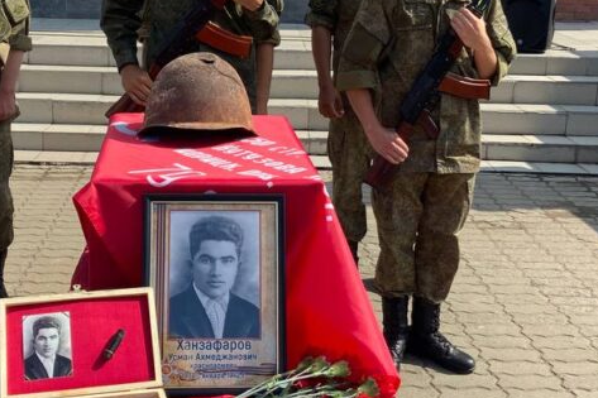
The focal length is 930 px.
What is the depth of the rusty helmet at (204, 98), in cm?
239.6
